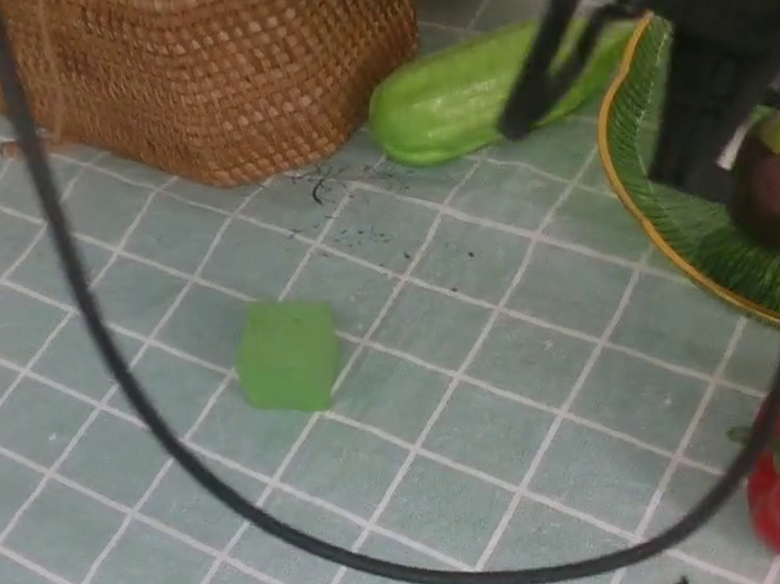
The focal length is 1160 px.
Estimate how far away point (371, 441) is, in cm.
49.6
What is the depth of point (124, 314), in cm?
56.6
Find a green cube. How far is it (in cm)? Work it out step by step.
Location: (288, 345)
Endpoints: (286, 409), (290, 302)
Apparent span = √((290 - 286)² + (409 - 302)²) = 107 px
True span ≈ 4.6 cm
Distance from the camera = focal length · true span / apparent span = 1160 · 4.6 / 107 = 49.9 cm
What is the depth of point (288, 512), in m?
0.486
